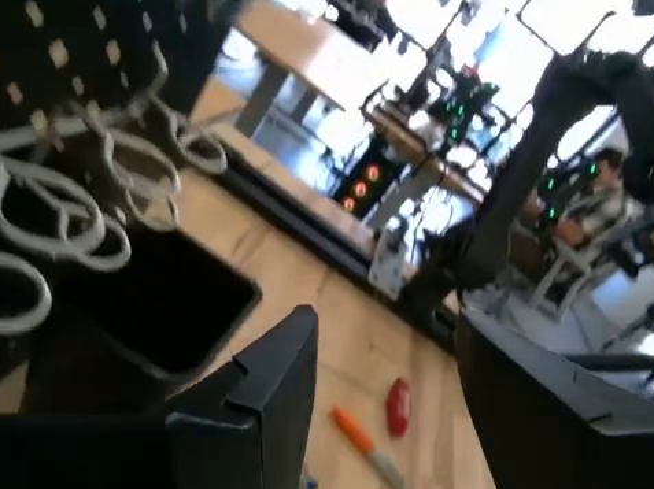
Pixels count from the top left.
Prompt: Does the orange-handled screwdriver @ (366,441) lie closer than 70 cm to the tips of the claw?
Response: yes

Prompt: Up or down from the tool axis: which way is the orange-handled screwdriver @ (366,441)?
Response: down

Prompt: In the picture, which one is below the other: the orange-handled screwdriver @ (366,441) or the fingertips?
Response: the orange-handled screwdriver @ (366,441)

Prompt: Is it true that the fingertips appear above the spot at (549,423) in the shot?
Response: yes

